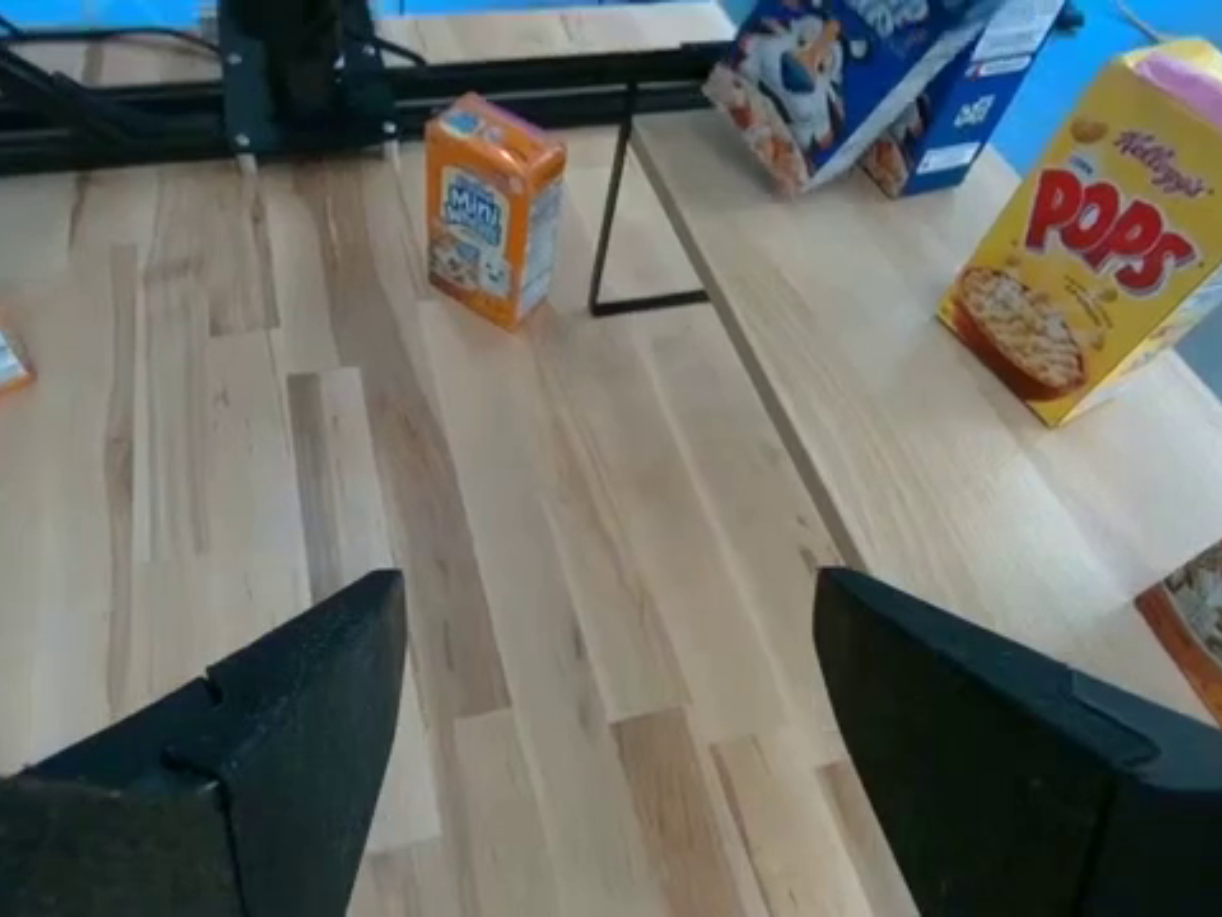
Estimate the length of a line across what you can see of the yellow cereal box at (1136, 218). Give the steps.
True size ~ 7.9 cm
Opposite edges: (1056, 138), (1218, 300)
Size in pixels = sqrt((1218 - 1056)**2 + (300 - 138)**2) = 229 px
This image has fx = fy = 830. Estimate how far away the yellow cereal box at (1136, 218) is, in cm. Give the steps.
Distance from the camera = focal length * true size / size in pixels = 830 * 7.9 / 229 = 28.6 cm
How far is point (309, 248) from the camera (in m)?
0.572
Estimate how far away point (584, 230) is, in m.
0.607
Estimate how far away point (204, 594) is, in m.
0.422
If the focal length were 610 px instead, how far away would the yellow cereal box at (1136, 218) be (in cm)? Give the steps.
Distance from the camera = focal length * true size / size in pixels = 610 * 7.9 / 229 = 21.0 cm
